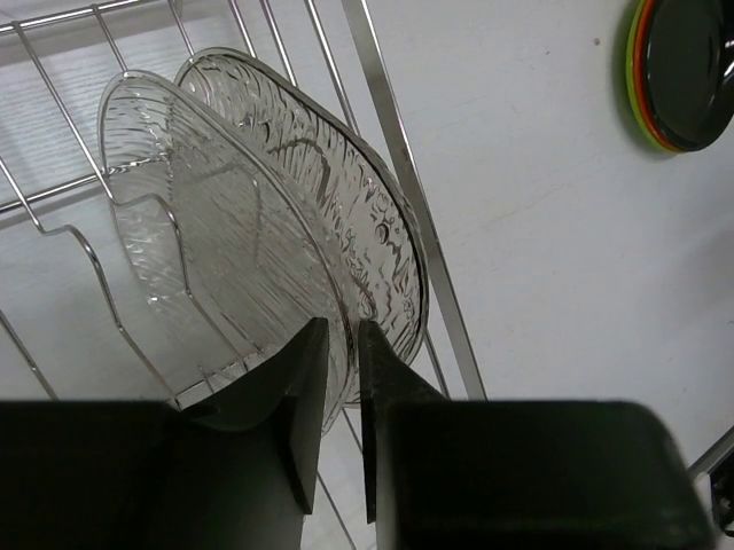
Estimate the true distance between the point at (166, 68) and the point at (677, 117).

Around 15.5 in, point to point.

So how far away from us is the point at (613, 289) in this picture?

Roughly 16.0 in from the viewpoint.

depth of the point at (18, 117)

That's 7.8 in.

